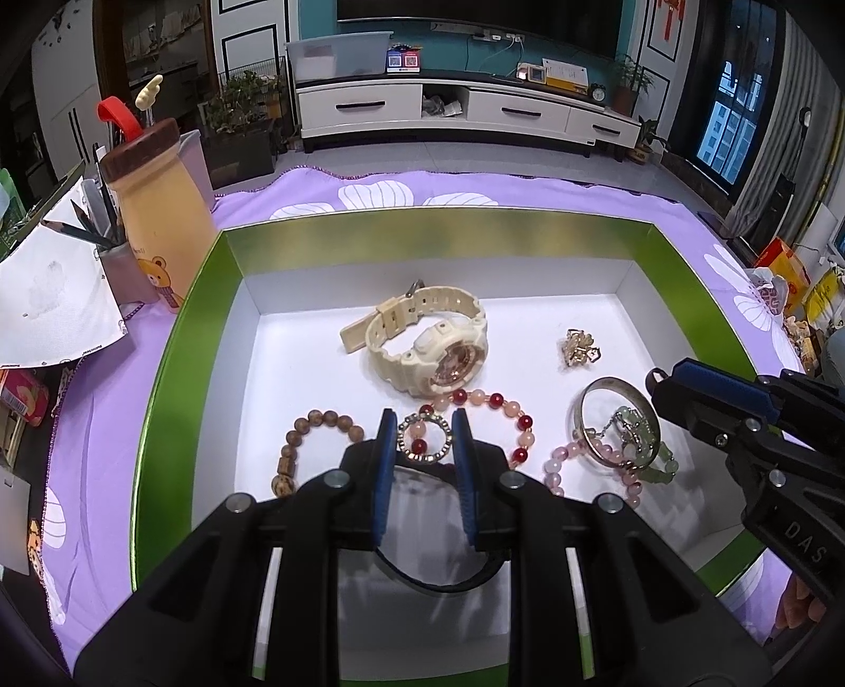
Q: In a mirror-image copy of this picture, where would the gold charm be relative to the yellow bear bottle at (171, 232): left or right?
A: left
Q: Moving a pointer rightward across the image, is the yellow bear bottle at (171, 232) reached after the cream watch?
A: no
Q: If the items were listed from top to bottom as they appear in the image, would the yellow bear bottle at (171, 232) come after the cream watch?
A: no
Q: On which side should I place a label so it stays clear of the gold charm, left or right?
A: left
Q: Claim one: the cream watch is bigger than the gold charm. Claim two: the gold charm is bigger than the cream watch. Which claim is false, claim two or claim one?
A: claim two
